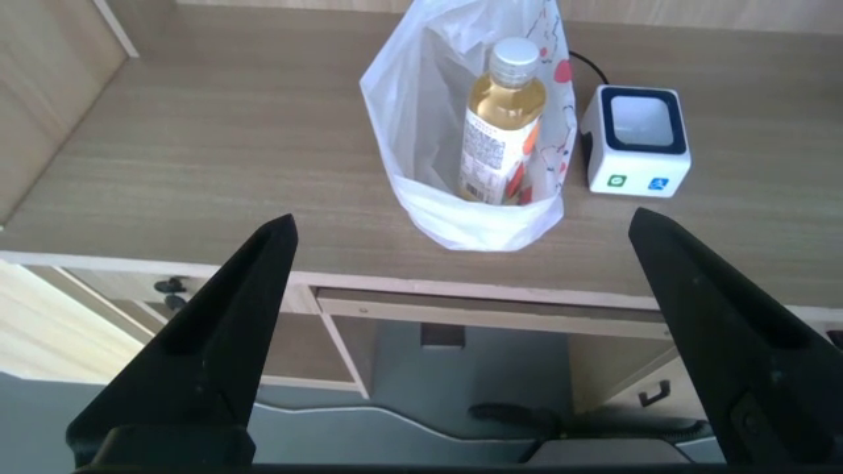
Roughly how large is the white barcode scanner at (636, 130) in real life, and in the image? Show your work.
Physical size: about 11.8 cm
Endpoints: (633, 194), (639, 89)
Size in the image = sqrt((639 - 633)^2 + (194 - 89)^2) = 105 px
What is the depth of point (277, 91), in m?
0.573
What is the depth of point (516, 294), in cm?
42.7
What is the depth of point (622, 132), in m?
0.456
